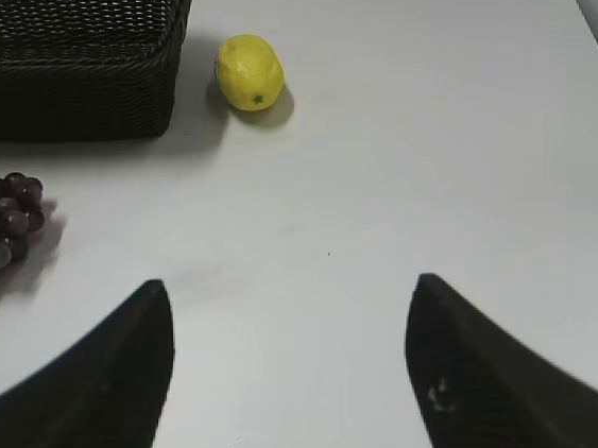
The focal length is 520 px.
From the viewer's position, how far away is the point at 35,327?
0.395 metres

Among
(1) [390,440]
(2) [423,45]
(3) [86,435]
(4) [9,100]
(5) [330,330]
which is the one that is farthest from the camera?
(2) [423,45]

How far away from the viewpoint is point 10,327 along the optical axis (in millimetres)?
397

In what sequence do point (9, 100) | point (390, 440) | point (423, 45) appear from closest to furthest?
point (390, 440) < point (9, 100) < point (423, 45)

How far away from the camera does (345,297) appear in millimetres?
383

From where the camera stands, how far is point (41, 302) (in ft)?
1.335

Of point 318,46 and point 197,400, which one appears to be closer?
point 197,400

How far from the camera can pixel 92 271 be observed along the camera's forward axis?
1.374 feet

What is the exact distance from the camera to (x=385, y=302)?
37.7cm

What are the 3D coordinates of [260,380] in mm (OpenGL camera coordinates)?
(-26, -106, -355)

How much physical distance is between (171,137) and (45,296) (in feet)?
0.591

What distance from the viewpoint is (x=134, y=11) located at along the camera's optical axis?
0.552 metres

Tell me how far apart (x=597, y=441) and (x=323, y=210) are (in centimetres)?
36.8

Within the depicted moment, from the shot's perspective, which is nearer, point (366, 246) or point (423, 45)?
point (366, 246)

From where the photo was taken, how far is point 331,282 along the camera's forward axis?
0.391 metres

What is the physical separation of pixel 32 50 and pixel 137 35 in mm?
120

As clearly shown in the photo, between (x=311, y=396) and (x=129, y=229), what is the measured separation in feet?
0.681

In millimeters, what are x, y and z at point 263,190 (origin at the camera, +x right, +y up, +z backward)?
(-30, 29, -448)

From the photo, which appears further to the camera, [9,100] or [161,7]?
[161,7]

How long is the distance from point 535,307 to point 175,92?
384 mm

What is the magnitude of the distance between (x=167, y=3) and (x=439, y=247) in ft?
1.172

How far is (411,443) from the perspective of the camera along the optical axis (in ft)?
1.058

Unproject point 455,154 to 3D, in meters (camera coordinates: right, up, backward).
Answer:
(0.135, 0.060, -0.450)
